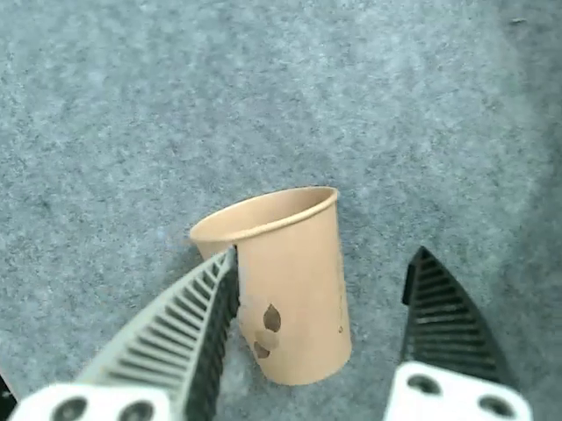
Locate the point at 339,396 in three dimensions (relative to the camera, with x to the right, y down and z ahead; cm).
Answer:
(3.6, 11.1, 24.2)

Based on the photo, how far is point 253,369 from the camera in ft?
0.775

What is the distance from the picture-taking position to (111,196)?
8.59 inches

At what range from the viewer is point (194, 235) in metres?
0.215

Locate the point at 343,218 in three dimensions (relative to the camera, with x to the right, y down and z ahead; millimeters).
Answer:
(36, 3, 223)

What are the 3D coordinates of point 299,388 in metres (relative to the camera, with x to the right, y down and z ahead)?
(0.012, 0.106, 0.239)

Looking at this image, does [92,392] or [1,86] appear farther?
[1,86]

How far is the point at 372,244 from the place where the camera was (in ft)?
0.741

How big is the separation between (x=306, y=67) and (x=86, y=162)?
12.8cm

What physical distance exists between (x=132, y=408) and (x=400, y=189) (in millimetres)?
183

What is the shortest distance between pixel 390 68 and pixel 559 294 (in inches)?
6.55

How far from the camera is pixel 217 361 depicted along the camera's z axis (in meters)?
0.101

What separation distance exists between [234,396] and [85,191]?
0.147 meters

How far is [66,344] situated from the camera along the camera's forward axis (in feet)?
0.761

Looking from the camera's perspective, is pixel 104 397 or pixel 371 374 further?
pixel 371 374

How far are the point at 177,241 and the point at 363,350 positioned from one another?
127 mm

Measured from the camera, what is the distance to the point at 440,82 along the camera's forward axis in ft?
0.692

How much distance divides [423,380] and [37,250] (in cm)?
21.9

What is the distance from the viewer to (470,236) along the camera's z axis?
22.7 centimetres

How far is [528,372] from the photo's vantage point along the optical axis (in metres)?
0.244

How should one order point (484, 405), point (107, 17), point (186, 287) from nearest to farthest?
point (484, 405), point (186, 287), point (107, 17)

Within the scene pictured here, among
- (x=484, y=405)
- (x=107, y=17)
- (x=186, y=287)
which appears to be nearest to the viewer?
(x=484, y=405)
